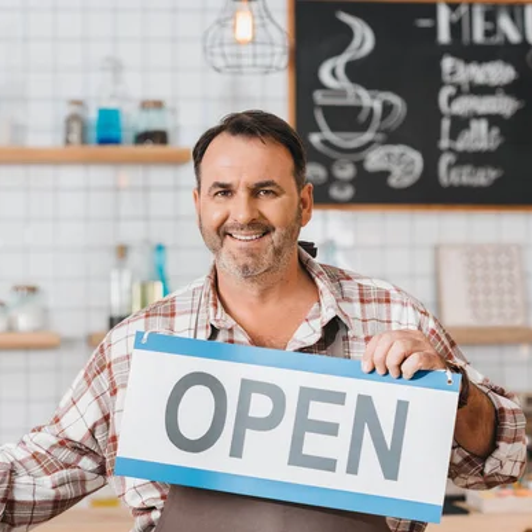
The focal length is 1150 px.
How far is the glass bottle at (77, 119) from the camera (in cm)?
381.1
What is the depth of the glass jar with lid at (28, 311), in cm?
377.9
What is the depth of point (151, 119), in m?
3.836
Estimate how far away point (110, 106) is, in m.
3.826
